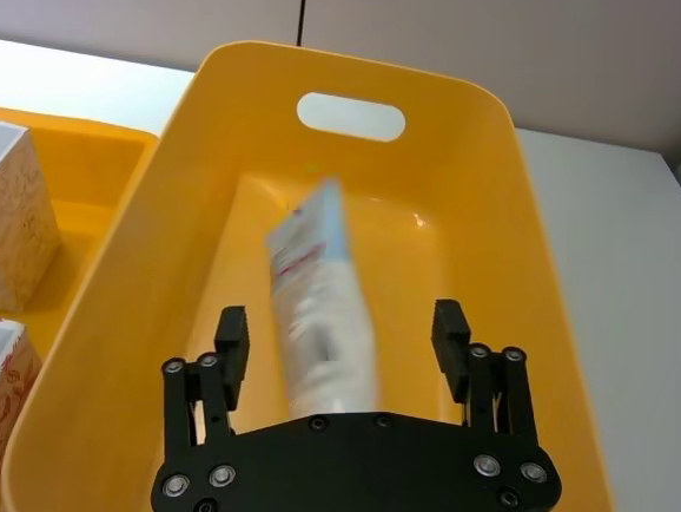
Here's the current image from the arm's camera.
Give me the range from the camera to the large yellow bin at column 480, row 184.
=> 31.9 cm
Give me the range from the camera to the spot at pixel column 50, row 455.
=> 14.8 cm
Give me the range from the camera to the spot at pixel column 164, row 58.
=> 44.4 cm
